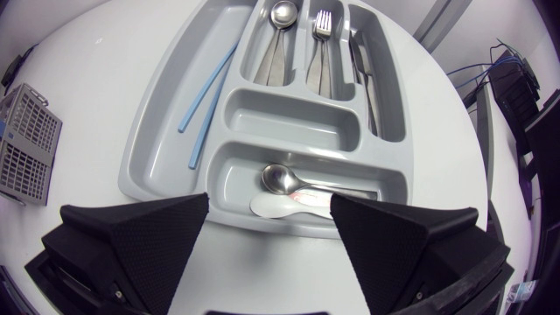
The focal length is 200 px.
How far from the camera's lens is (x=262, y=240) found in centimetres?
17.1

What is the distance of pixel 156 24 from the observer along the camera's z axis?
273 millimetres

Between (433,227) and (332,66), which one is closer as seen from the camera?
(433,227)

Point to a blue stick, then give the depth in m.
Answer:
(204, 95), 0.219 m

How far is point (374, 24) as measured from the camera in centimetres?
25.8

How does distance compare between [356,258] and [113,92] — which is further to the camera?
[113,92]

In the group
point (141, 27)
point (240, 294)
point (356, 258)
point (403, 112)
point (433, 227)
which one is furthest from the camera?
point (141, 27)

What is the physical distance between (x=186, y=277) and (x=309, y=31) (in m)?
0.366

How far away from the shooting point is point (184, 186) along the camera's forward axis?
17.9 centimetres

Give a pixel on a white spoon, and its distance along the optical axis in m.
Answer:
(289, 207), 0.177 m

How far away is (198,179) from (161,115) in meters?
0.095

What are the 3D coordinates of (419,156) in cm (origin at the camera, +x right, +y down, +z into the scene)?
(20.7, 1.2, 22.4)

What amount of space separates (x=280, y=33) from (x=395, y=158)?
0.238m

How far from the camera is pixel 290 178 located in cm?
18.7

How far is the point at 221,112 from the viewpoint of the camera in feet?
0.547

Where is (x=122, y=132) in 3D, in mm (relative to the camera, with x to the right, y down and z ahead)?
(-185, -18, 194)

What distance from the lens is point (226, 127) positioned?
0.538 ft

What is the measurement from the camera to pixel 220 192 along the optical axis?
0.177 meters

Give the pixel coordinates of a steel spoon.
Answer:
(282, 178)

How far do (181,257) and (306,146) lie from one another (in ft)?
0.418
